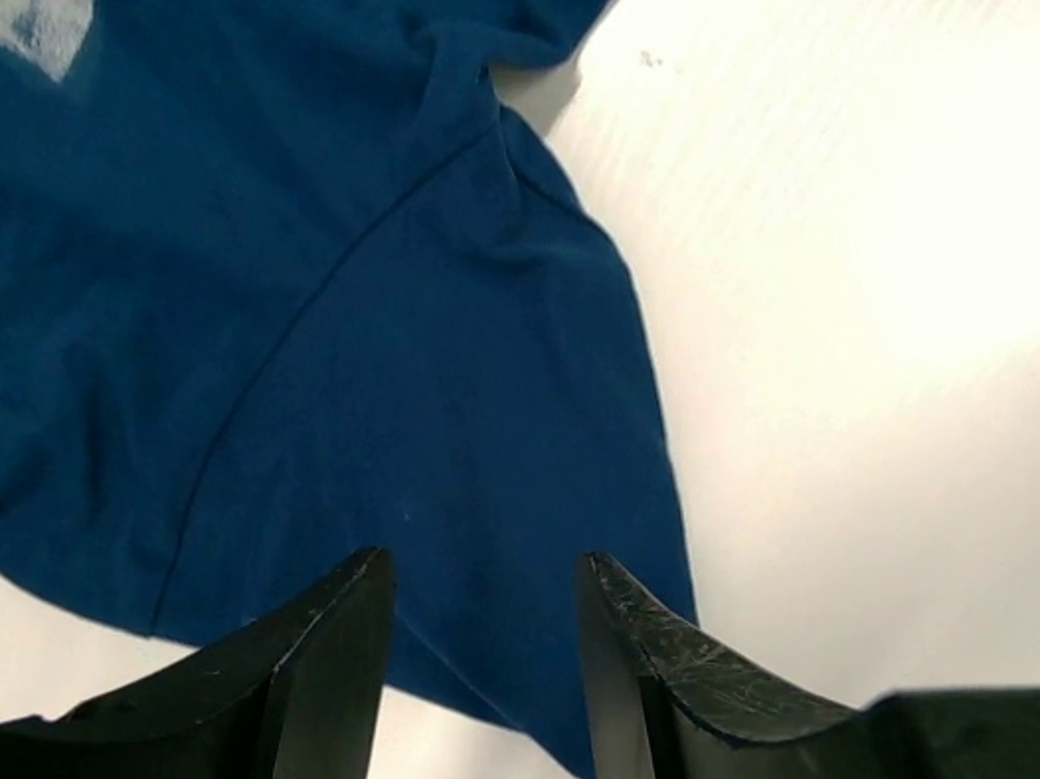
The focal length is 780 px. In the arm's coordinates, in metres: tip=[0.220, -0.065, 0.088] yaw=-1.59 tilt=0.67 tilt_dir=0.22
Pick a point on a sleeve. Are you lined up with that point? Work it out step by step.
Sleeve: at (364, 333)
Where the gripper would land, going straight down: (530, 483)
Error right in the picture ≈ -0.046 m
Error up in the picture ≈ 0.040 m
Picture right, in the arm's axes = (cos(yaw), sin(yaw)) = (cos(-1.59), sin(-1.59)) = (-0.019, -1.000)
Picture up, in the arm's axes = (-sin(yaw), cos(yaw)) = (1.000, -0.019)
Move = error right × picture right + error up × picture up = -0.046 × (-0.019, -1.000) + 0.040 × (1.000, -0.019) = (0.041, 0.045) m
New position = tip + move = (0.220, -0.065) + (0.041, 0.045) = (0.261, -0.020) m
Length of the move = √(0.041² + 0.045²) = 0.061 m
Lined up (within 0.02 m)? 0.061 ≥ 0.02, so no
